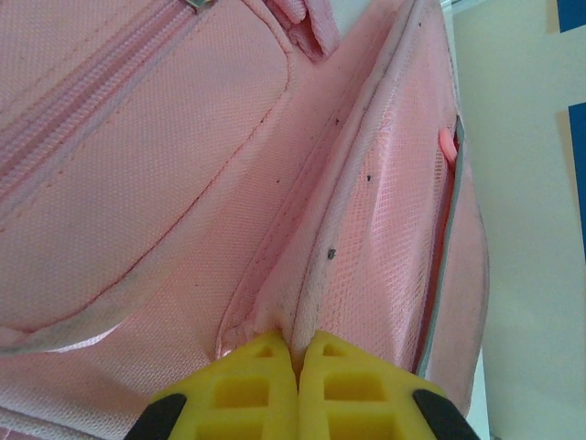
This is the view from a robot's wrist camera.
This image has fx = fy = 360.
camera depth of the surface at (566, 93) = 513 mm.
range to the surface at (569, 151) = 507 mm.
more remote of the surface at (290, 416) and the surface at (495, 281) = The surface at (495, 281).
